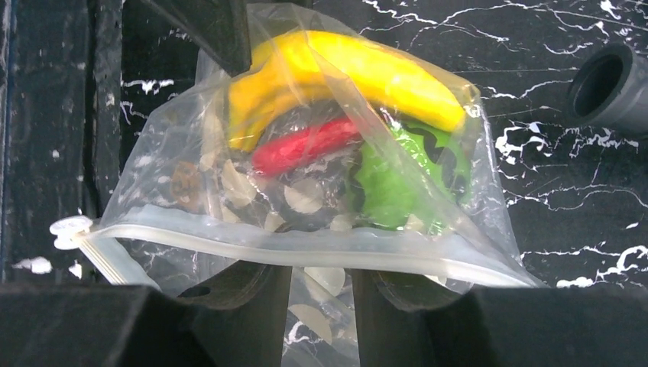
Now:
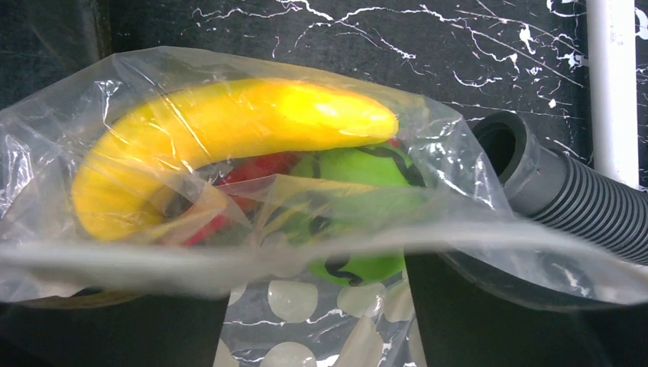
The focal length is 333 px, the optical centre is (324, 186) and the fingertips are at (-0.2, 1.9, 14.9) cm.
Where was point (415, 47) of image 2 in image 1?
[506, 32]
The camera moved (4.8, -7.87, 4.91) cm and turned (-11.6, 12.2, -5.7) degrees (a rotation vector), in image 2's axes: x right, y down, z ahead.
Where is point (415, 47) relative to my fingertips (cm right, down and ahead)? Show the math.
Match in image 1: (506, 32)
Lens distortion: small
Corrected for the turn = (506, 32) rotated by (11.6, -12.2, 5.7) degrees = (454, -22)
Parallax in y = -22 − 47 = -69 px
Pixels from centre = -22 − 186 = -208 px
Depth = (focal length × move down − pixels from centre × move ahead) ÷ parallax = (333 × (-7.87) − (-208) × 4.91) ÷ (-69) = (-2620.71 − (-1021.28)) ÷ (-69) = -1599.43 ÷ (-69) = 23.2 cm
Right of the camera = (x − centre x) × depth ÷ focal length = (415 − 324) × 23.2 ÷ 333 = 6.3 cm
Down from the camera = (y − centre y) × depth ÷ focal length = (47 − 186) × 23.2 ÷ 333 = -9.7 cm
From the fingertips = (right, down, depth) − fingertips = (6.3, -9.7, 23.2) − (-0.2, 1.9, 14.9) = (6.5, -11.6, 8.3) cm
Is that point where the fingertips would close? no
